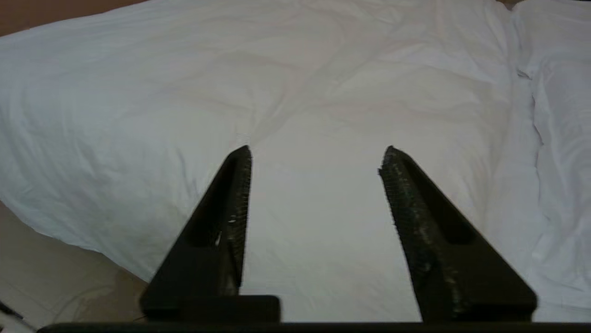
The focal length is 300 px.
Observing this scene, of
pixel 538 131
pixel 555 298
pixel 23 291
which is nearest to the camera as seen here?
pixel 555 298

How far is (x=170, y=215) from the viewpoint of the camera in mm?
613

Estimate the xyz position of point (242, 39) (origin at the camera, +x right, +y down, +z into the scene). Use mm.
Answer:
(-196, -443, 1056)

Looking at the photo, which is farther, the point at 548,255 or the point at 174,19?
the point at 174,19

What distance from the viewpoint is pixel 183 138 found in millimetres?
639

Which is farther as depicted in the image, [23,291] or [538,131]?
[23,291]

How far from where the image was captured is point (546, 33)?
1136mm

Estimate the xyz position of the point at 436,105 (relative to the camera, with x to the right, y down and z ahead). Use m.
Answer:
(0.303, -0.133, 0.660)

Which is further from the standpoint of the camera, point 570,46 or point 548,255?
point 570,46

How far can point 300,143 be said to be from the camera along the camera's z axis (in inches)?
24.56

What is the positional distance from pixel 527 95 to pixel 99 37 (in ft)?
4.413

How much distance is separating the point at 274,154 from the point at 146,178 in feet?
0.917

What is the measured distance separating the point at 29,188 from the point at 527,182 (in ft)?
3.997

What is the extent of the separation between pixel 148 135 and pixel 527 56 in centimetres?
121.5

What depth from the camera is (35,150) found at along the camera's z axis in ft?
2.481

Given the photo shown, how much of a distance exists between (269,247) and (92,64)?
32.01 inches

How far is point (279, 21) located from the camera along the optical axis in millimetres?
1201

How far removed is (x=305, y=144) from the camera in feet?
1.910

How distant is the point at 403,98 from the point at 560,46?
77.8cm

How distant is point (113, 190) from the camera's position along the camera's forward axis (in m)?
0.665

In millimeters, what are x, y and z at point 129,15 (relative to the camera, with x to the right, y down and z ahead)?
(-664, -588, 1177)

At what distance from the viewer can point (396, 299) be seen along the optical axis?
0.384 metres

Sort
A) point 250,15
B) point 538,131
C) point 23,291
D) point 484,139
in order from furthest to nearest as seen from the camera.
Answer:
point 250,15 → point 23,291 → point 538,131 → point 484,139
